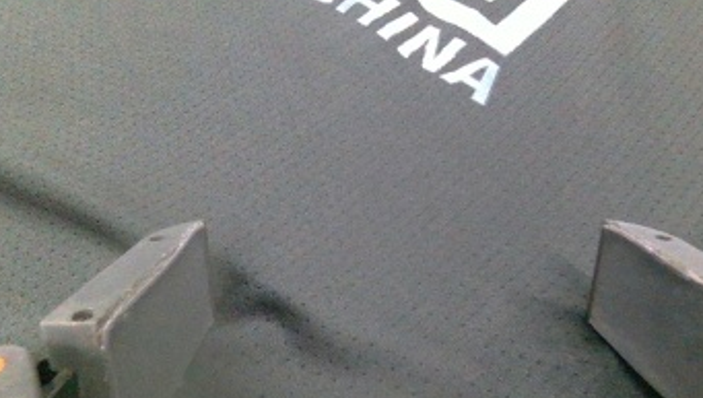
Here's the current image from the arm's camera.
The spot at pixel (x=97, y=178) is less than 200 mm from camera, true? Yes
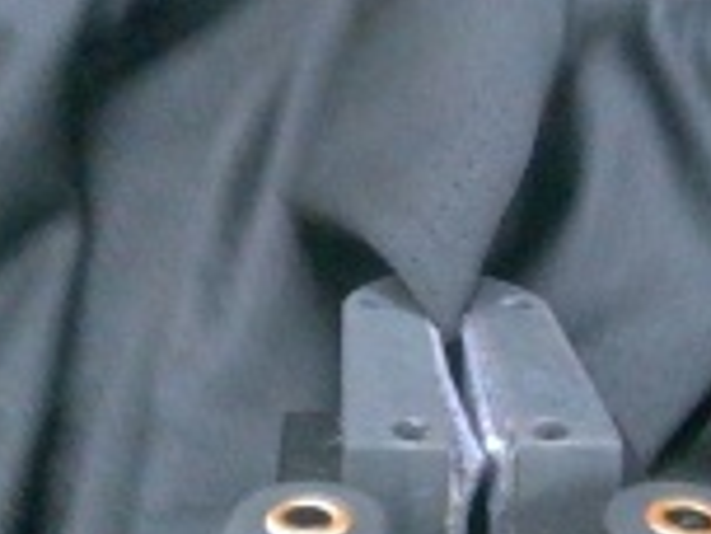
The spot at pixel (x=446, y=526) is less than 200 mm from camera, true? Yes
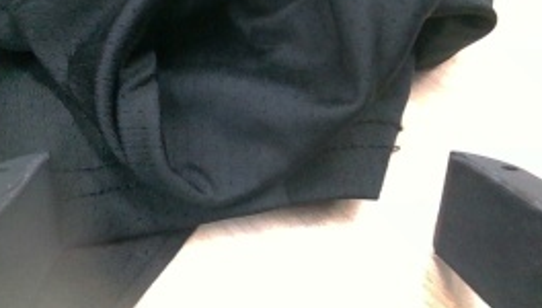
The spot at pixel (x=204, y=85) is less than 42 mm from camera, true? No
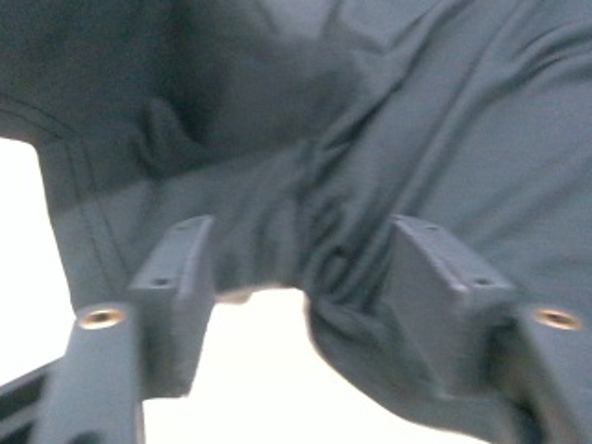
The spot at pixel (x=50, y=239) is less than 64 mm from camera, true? No
